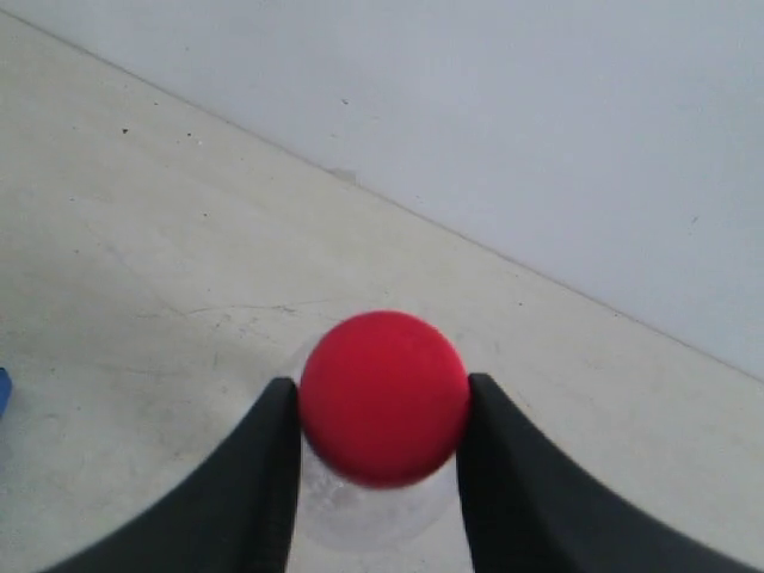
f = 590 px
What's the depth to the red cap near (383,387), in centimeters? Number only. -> 10.4
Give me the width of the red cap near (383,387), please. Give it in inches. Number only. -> 1.2
